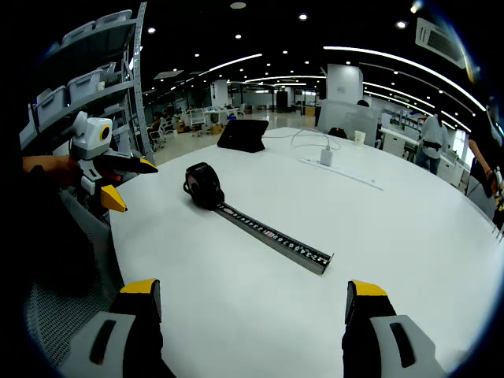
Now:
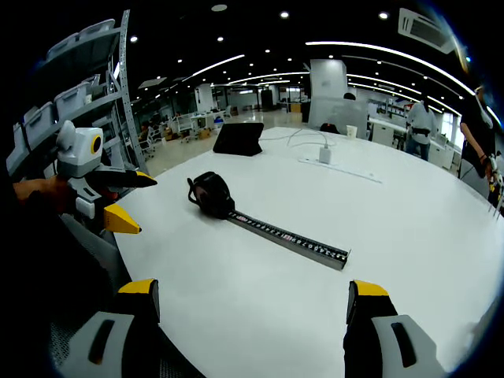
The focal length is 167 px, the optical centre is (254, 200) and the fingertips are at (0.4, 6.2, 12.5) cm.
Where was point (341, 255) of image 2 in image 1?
[323, 259]
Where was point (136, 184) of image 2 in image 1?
[139, 170]
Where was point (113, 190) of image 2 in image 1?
[118, 172]
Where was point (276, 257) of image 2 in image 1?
[257, 254]
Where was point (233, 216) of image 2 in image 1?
[220, 208]
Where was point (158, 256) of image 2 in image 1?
[145, 239]
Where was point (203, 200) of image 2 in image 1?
[194, 190]
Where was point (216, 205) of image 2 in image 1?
[206, 196]
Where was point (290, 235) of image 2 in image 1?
[272, 232]
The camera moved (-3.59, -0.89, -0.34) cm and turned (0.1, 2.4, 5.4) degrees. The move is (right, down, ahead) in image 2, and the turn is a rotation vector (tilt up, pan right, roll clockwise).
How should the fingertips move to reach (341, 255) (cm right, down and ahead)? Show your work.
Match in image 1: (323, 259)
Lens distortion: too large to triangulate
Estimated depth ≈ 21.5 cm
Right of the camera ≈ 13.0 cm
Down from the camera ≈ 8.1 cm
From the fingertips = (right, down, depth) − fingertips = (13.0, 8.1, 21.5) − (0.4, 6.2, 12.5) = (12.6, 1.9, 9.0) cm
Between the fingers? no
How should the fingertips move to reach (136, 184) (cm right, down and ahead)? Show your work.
Match in image 1: (139, 170)
Lens distortion: too large to triangulate
Estimated depth ≈ 23.6 cm
Right of the camera ≈ -20.4 cm
Down from the camera ≈ -2.8 cm
From the fingertips = (right, down, depth) − fingertips = (-20.4, -2.8, 23.6) − (0.4, 6.2, 12.5) = (-20.8, -9.0, 11.1) cm
Between the fingers? no
